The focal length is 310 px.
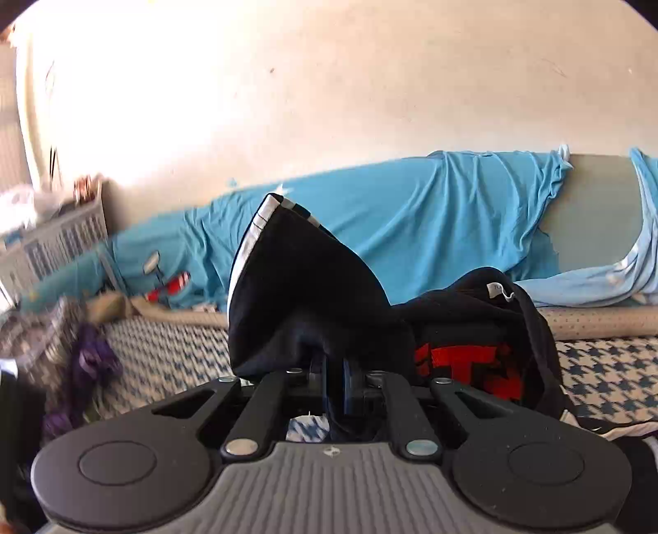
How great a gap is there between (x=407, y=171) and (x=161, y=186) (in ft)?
1.746

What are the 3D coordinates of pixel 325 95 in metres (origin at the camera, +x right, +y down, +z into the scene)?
(-0.007, -0.266, 0.370)

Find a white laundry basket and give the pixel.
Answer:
[57, 242]

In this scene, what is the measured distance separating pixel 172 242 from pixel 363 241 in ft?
1.172

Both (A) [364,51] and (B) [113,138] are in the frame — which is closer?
(A) [364,51]

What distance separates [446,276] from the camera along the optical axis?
31.0 centimetres

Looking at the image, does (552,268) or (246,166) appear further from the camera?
(246,166)

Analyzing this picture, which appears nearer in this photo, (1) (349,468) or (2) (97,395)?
(1) (349,468)

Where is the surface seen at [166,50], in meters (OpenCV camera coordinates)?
(-0.331, -0.474, 0.415)

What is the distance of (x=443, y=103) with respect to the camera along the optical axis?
31.7cm

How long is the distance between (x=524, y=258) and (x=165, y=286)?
0.578 meters

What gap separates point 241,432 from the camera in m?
0.062

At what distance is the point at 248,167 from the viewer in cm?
47.1

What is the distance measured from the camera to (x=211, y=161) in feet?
1.625

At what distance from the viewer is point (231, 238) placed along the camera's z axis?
1.412ft

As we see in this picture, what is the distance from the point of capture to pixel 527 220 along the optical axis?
25.3 centimetres

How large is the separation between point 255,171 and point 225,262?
0.157 metres

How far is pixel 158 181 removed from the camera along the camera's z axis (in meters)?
0.572

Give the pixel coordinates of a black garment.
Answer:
(304, 295)
